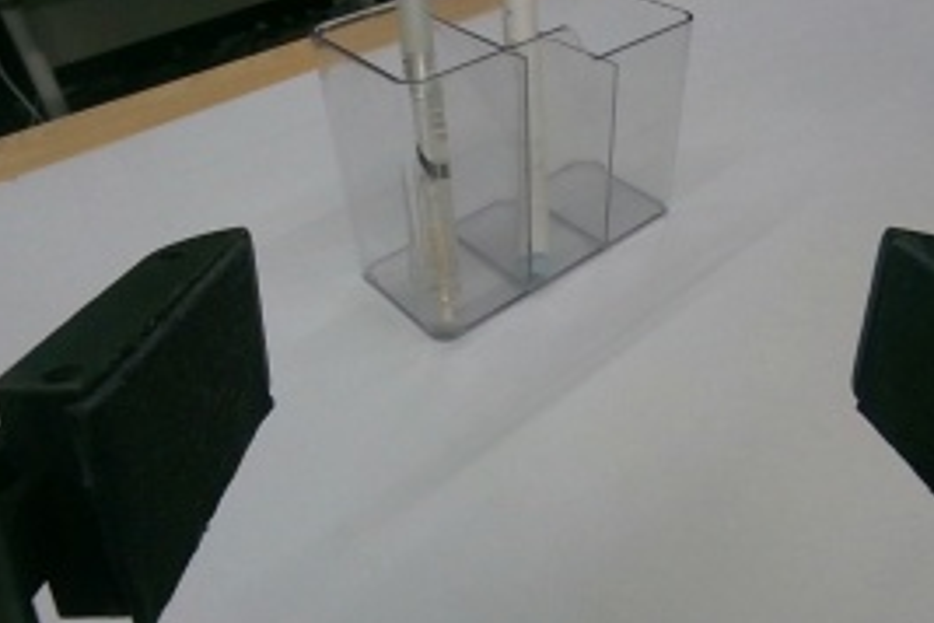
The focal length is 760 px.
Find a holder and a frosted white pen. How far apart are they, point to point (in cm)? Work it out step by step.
Holder: pixel (473, 232), depth ≈ 25.9 cm
Frosted white pen: pixel (428, 183), depth ≈ 23.8 cm
Gap in the image plane ≈ 1.9 cm
Depth gap = 25.9 − 23.8 = 2.1 cm
Total distance = √(gap in the image plane² + depth gap²) = √(1.9² + 2.1²) = 2.8 cm
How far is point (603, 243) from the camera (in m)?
0.313
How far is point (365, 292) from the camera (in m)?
0.305
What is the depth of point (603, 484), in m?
0.230
